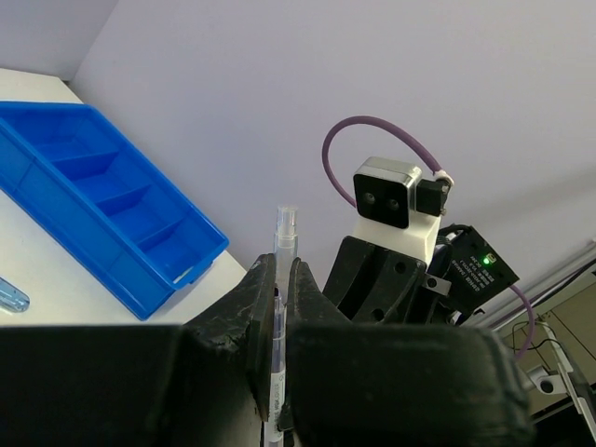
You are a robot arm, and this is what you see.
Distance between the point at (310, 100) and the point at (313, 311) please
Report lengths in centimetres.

68.5 centimetres

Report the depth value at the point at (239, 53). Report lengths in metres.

I'd estimate 0.725 metres.

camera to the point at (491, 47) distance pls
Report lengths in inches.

Roughly 24.7 inches from the viewpoint.

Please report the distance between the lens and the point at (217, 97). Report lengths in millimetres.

757 millimetres.

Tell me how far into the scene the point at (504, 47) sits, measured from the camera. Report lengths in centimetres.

About 62.4 centimetres from the camera.

